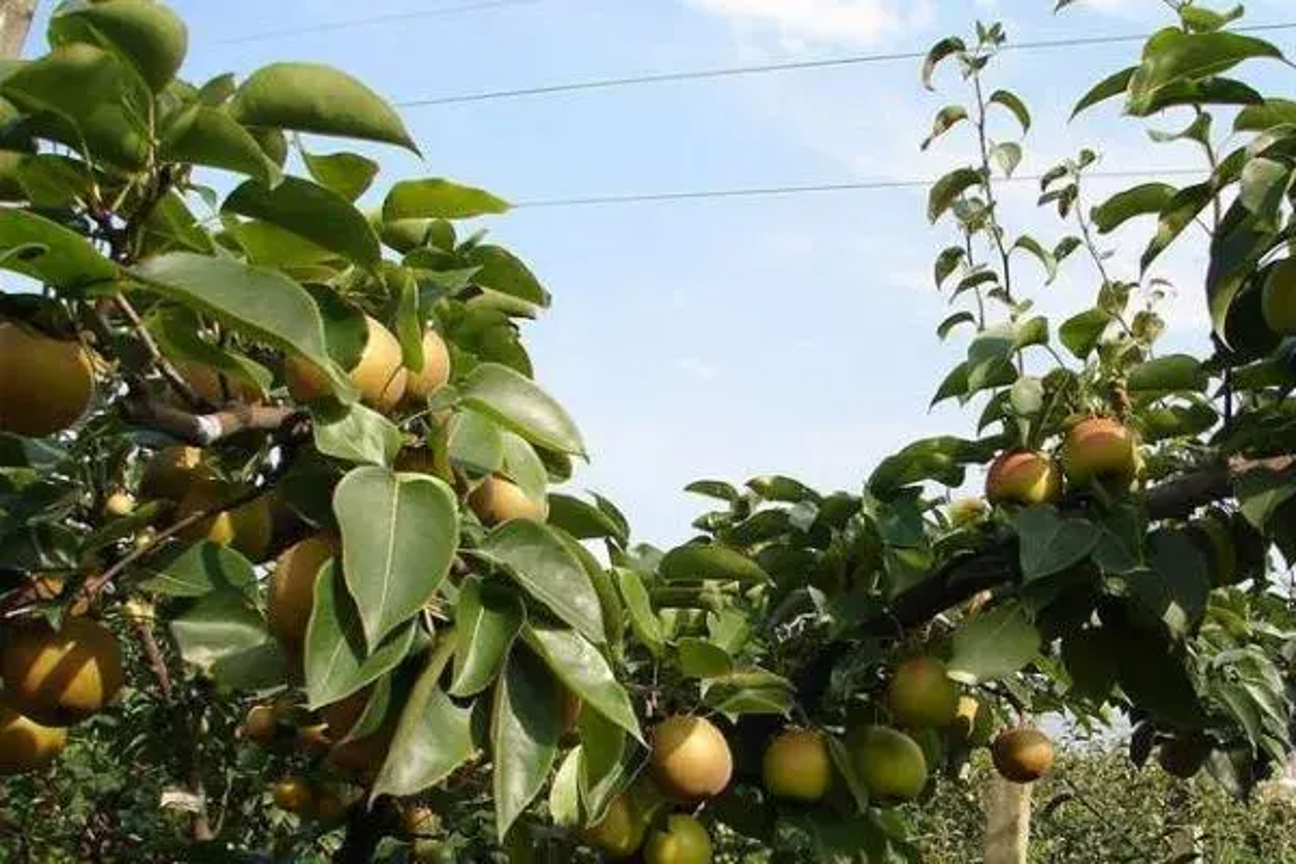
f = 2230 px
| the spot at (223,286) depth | 1.27 m |
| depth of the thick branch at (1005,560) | 1.88 m |
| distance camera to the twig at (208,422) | 1.36 m |
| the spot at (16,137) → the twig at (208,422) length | 0.20 m |
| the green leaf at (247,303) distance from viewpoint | 1.27 m |
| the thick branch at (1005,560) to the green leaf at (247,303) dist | 0.83 m |
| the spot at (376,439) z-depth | 1.36 m |
